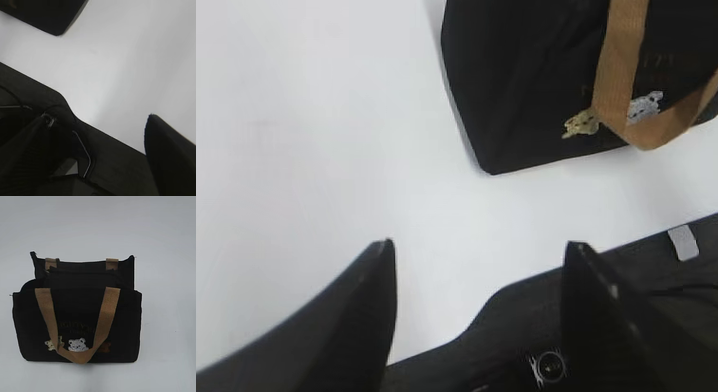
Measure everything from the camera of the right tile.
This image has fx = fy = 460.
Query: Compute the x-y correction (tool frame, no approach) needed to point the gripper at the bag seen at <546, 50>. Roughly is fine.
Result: right: 40 mm, up: 31 mm
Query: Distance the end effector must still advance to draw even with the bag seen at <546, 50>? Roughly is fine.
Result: 179 mm
